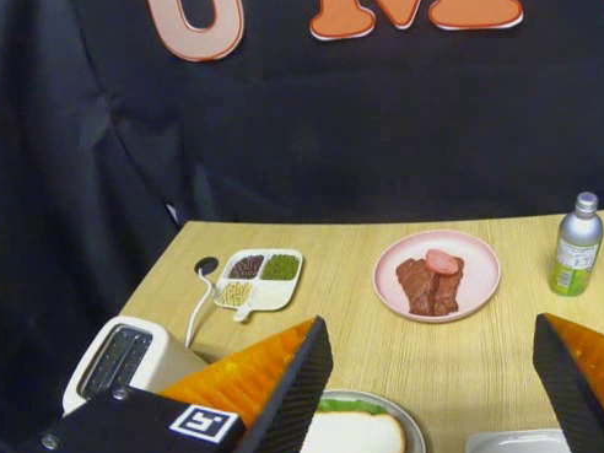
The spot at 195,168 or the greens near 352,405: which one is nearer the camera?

The greens near 352,405.

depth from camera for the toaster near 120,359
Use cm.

Around 46.3 centimeters.

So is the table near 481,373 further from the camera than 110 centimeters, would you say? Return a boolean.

False

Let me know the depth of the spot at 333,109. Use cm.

Around 76.8 centimeters.

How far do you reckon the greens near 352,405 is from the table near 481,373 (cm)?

Around 17.5 centimeters.

